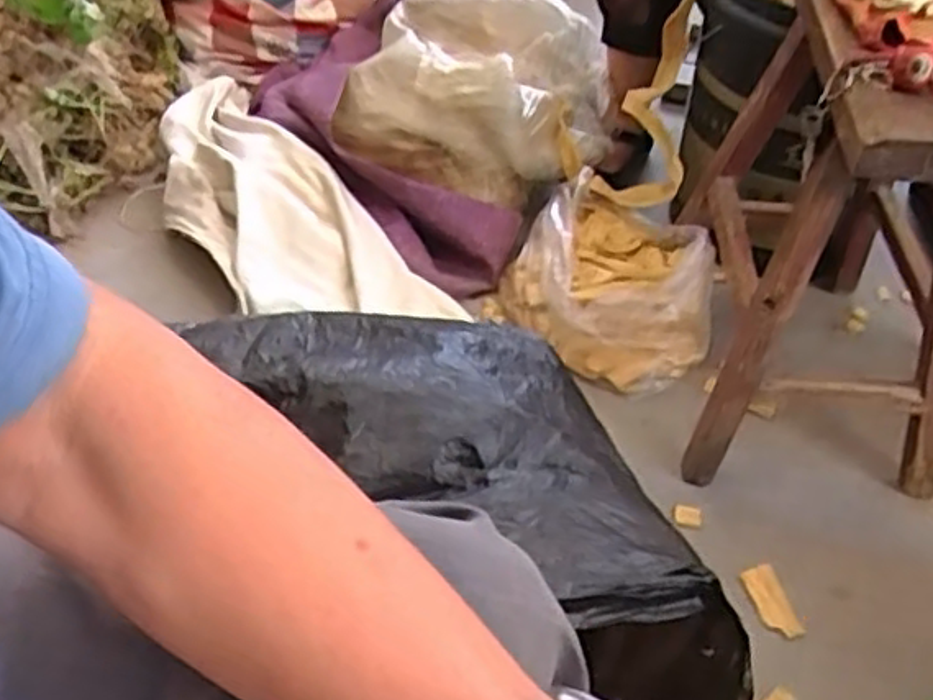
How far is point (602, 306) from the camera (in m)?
1.122
